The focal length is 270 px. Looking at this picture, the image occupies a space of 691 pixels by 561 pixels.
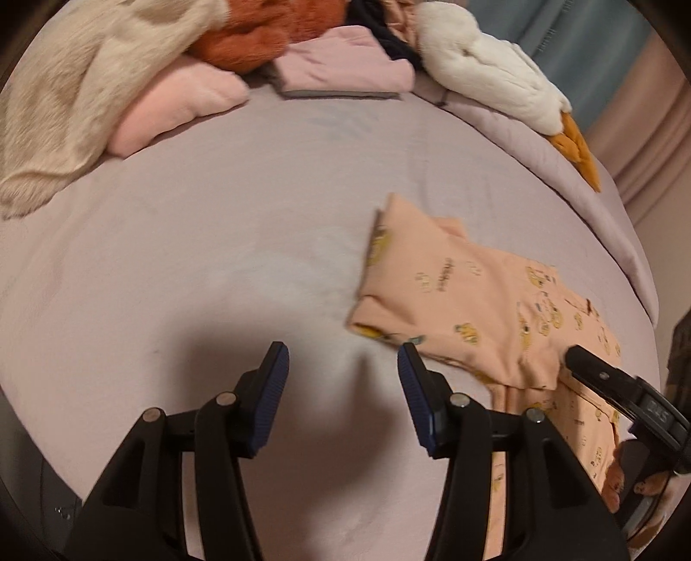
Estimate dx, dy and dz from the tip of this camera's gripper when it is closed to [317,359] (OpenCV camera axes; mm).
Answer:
(-18, 12, 27)

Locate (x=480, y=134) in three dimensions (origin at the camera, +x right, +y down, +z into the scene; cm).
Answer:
(29.7, -33.2, 46.8)

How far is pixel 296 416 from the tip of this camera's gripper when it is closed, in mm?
52

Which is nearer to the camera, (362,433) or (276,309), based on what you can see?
(362,433)

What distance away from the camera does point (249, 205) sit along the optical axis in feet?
0.652

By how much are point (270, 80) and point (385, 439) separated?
48.9 cm

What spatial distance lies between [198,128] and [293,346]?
0.269 meters

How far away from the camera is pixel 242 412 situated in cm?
7.1

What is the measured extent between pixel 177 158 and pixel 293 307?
7.76 inches

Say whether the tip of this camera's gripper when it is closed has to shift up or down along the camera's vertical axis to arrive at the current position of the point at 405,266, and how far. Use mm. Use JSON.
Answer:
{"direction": "up", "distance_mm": 46}

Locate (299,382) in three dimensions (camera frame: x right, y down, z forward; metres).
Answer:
(-0.028, 0.059, 0.147)

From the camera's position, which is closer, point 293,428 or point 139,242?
point 293,428

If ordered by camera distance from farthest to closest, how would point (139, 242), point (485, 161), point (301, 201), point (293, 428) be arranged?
point (485, 161) > point (301, 201) > point (139, 242) > point (293, 428)

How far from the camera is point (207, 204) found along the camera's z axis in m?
0.188

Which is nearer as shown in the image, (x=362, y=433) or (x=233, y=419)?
(x=233, y=419)

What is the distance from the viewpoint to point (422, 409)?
7.9 cm

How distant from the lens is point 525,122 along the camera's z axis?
0.446m

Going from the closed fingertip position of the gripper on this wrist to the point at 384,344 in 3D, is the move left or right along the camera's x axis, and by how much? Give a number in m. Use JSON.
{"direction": "right", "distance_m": 0.026}

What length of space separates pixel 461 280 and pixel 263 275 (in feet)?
0.478

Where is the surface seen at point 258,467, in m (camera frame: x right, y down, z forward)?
(-0.049, 0.103, 0.116)

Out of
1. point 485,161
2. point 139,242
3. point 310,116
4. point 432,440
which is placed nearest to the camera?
point 432,440

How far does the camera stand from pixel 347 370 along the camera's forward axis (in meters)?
0.159

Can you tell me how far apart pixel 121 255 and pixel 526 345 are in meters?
0.344

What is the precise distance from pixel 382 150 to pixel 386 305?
216 millimetres

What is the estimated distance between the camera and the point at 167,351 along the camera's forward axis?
0.130m

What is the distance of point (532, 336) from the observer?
20.6 cm

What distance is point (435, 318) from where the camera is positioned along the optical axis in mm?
174
